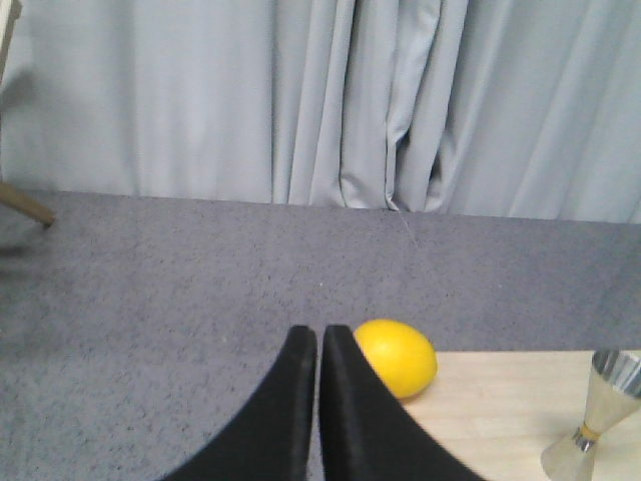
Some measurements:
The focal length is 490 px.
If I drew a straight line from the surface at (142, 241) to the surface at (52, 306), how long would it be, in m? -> 0.143 m
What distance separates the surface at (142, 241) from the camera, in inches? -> 25.2 in
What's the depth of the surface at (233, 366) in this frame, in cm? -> 48.5 cm
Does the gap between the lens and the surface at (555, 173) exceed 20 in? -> yes
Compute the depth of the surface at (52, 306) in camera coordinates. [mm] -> 522 mm
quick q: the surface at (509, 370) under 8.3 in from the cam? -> no
